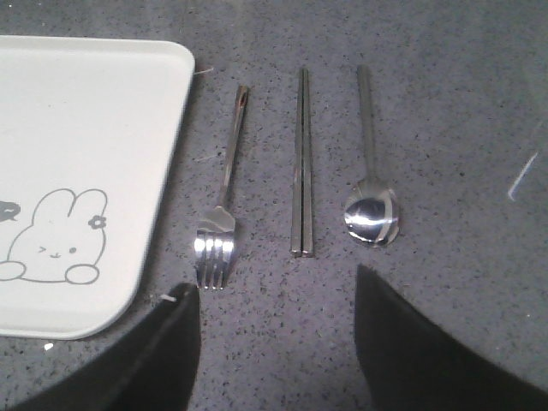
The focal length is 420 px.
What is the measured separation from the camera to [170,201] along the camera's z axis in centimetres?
29.3

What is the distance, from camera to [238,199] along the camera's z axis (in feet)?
0.965

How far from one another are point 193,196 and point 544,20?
1.272 feet

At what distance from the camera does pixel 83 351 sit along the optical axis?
235 millimetres

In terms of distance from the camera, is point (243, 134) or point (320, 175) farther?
point (243, 134)

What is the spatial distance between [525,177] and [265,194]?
0.611ft

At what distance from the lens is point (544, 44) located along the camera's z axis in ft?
1.296

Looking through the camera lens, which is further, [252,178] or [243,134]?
[243,134]

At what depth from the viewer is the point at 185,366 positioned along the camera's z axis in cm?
9.9

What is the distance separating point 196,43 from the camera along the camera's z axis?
1.314 feet

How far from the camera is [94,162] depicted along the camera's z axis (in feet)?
1.027

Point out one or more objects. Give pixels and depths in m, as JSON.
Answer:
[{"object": "spoon", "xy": [371, 184], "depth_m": 0.300}, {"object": "steel fork", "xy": [224, 193], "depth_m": 0.296}, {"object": "tray", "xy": [85, 155], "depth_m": 0.317}]

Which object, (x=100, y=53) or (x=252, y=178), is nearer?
(x=252, y=178)

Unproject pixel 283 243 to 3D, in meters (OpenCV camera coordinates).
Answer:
(0.008, 0.031, 0.273)

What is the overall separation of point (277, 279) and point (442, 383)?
195 millimetres

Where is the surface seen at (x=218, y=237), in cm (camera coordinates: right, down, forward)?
(-3.4, 2.7, 27.3)

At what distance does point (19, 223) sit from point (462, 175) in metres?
0.308

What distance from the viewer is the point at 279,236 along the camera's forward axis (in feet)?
0.907
